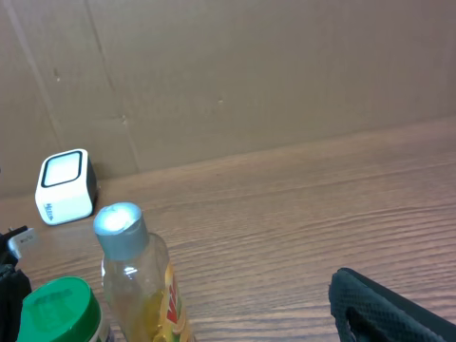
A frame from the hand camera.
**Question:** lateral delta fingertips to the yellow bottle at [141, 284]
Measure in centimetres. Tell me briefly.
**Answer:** Roughly 2.7 centimeters left.

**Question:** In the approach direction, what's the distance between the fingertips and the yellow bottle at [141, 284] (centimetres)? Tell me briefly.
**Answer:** 7.4 centimeters or so.

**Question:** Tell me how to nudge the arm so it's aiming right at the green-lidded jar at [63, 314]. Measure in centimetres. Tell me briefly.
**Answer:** Approximately 9.3 centimeters left and 12.8 centimeters down.

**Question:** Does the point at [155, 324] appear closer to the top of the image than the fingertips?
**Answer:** No.

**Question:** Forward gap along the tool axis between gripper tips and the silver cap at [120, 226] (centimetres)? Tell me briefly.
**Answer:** 8.0 centimeters from the fingertips.

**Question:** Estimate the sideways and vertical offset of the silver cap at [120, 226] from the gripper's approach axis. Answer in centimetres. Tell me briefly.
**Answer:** The gripper should go 3.8 centimeters left and 3.6 centimeters down.

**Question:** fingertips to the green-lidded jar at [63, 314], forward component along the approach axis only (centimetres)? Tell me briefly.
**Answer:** About 9.5 centimeters, forward only.

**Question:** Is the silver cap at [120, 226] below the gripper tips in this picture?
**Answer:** No.

